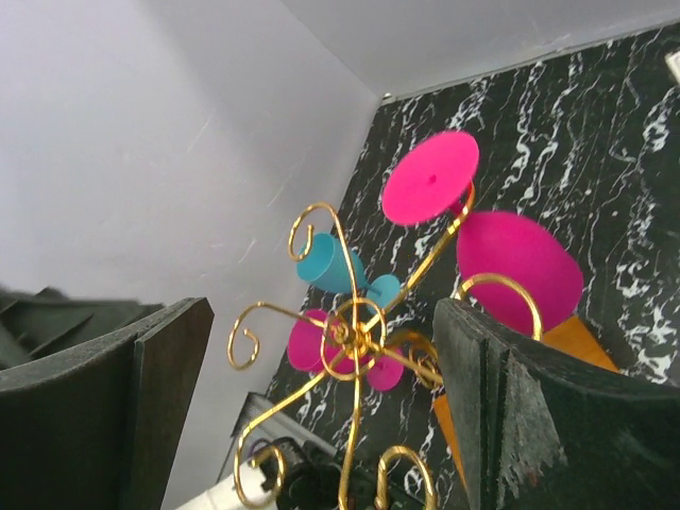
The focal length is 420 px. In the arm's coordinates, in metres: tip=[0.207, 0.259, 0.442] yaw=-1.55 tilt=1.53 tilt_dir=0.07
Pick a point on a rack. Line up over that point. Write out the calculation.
Rack: pixel (356, 335)
Spot straight below the gripper: (642, 457)
Error right in the image ≈ -0.076 m
Error up in the image ≈ 0.050 m
Image right, in the arm's axes = (cos(yaw), sin(yaw)) = (cos(-1.55), sin(-1.55)) = (0.021, -1.000)
Image up, in the arm's axes = (-sin(yaw), cos(yaw)) = (1.000, 0.021)
Move = error right × image right + error up × image up = -0.076 × (0.021, -1.000) + 0.050 × (1.000, 0.021) = (0.048, 0.077) m
New position = tip + move = (0.207, 0.259) + (0.048, 0.077) = (0.255, 0.336) m
Length of the move = √(0.048² + 0.077²) = 0.091 m
Lined up before moving (within 0.02 m)? 0.091 ≥ 0.02, so no
